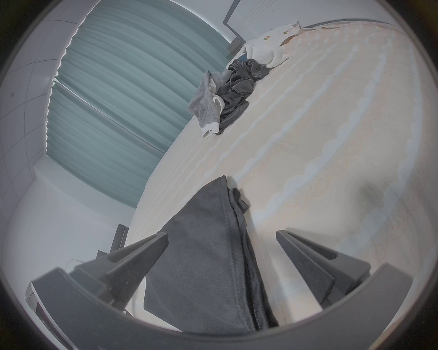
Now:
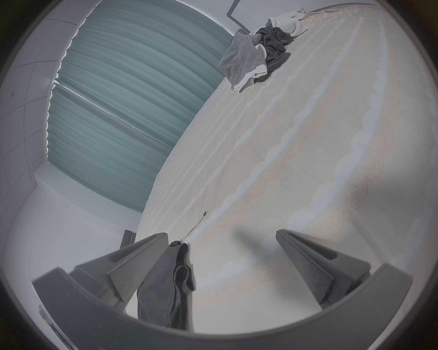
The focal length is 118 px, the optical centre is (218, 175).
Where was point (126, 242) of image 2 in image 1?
[119, 235]
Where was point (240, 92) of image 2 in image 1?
[203, 137]
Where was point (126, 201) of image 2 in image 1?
[121, 196]
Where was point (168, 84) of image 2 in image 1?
[163, 90]
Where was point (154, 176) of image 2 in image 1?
[147, 175]
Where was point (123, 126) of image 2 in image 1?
[119, 128]
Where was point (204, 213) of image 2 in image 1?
hidden
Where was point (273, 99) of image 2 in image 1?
[205, 174]
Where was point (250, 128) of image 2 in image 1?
[188, 194]
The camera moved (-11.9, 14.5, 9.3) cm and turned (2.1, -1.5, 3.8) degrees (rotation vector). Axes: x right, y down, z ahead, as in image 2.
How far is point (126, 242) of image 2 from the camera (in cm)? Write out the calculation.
Same point in image 1: (119, 235)
Lens distortion: too large to triangulate
Estimated depth ≈ 160.8 cm
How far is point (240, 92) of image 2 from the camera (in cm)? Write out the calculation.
Same point in image 1: (203, 137)
Lens distortion: too large to triangulate
Estimated depth ≈ 32.8 cm
